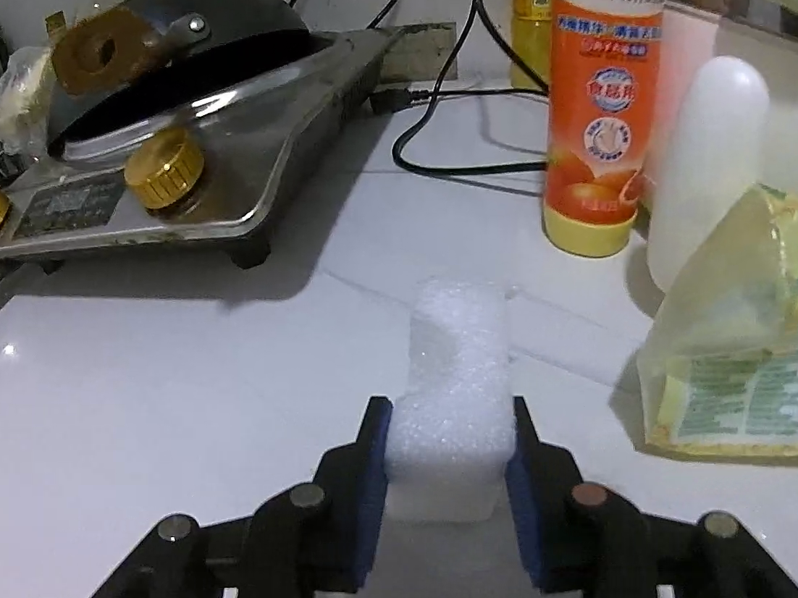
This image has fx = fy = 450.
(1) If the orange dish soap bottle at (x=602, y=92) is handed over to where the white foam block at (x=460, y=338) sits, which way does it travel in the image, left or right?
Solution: Left.
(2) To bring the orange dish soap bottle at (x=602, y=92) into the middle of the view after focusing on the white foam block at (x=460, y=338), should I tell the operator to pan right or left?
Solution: Right.
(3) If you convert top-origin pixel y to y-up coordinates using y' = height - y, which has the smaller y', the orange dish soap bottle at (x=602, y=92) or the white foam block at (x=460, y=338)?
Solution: The white foam block.
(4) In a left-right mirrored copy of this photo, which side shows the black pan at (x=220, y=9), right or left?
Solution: Right.
